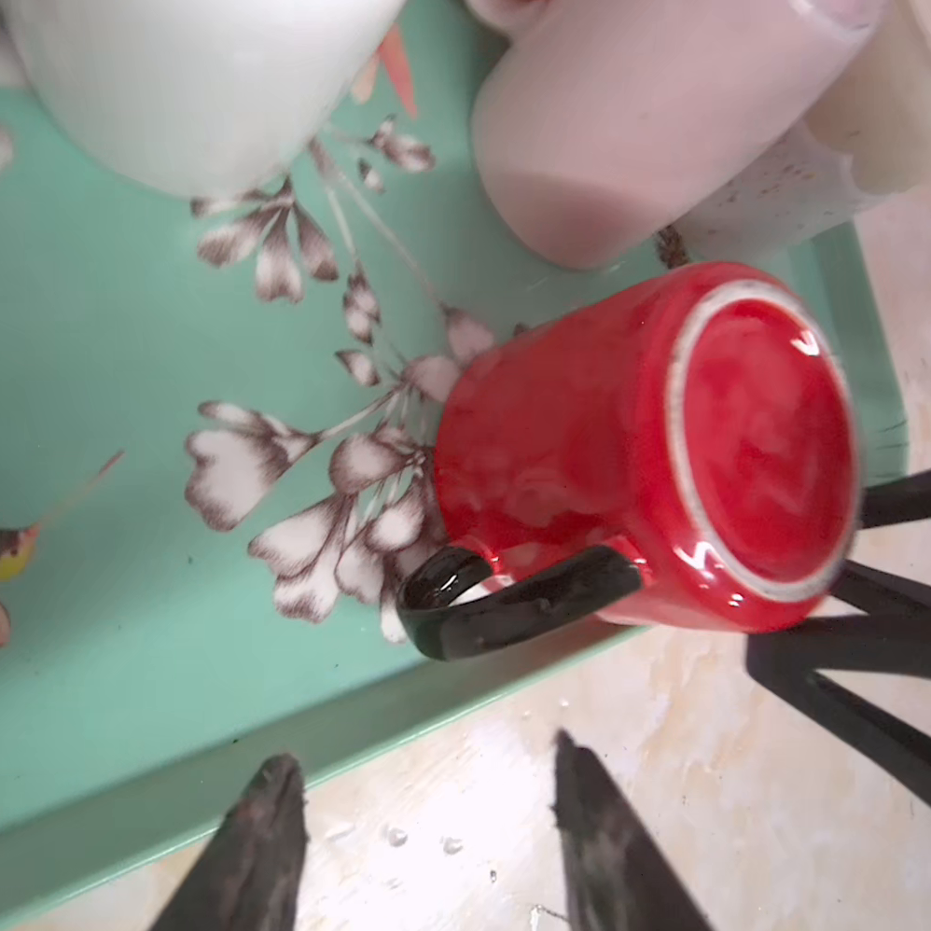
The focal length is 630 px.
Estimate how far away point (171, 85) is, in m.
0.129
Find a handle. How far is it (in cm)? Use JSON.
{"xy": [596, 576], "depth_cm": 13.5}
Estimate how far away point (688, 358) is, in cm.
14.0
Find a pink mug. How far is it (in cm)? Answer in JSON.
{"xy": [659, 72], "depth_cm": 17.4}
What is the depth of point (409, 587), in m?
0.176
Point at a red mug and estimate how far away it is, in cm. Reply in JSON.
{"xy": [646, 456], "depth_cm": 13.4}
